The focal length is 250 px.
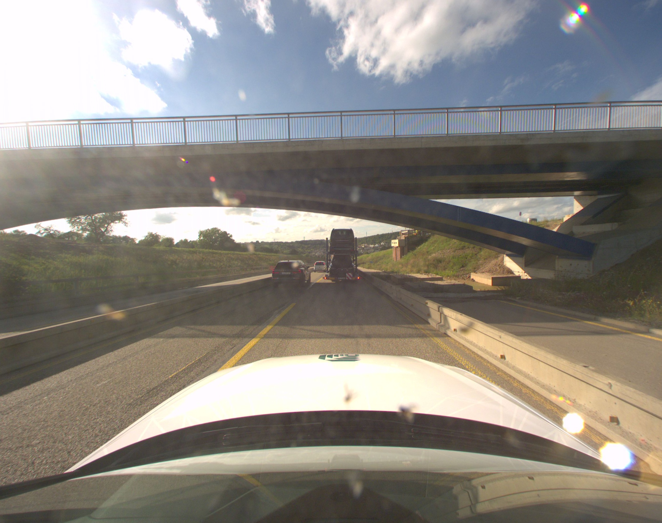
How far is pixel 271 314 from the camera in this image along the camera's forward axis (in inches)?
284

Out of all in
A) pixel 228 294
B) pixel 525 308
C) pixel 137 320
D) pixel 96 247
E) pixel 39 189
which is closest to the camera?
pixel 137 320

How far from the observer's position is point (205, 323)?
6.24 m

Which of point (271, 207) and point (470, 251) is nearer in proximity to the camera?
point (271, 207)

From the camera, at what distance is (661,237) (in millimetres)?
13739

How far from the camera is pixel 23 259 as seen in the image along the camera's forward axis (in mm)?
36936

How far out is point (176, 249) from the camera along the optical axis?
78554mm

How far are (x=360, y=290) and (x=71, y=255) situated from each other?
2291 inches

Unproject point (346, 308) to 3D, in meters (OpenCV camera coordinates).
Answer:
(0.36, 1.53, 7.94)

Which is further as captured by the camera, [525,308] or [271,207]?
[271,207]

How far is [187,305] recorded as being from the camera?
25.3 feet

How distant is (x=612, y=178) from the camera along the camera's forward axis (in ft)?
52.2

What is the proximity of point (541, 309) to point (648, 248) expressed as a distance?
40.8 ft

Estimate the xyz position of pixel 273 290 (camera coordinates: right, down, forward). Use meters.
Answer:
(-3.32, 1.61, 13.20)

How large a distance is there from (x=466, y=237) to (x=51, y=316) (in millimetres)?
22932

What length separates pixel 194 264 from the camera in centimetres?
7398

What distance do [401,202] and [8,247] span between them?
58898mm

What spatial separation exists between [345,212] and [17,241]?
2362 inches

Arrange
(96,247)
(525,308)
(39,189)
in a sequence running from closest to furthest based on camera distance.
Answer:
1. (525,308)
2. (39,189)
3. (96,247)

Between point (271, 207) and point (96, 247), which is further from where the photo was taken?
point (96, 247)

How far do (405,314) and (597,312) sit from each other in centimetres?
481

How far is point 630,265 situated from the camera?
12992 millimetres

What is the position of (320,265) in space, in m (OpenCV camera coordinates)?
(-2.06, 0.73, 34.61)
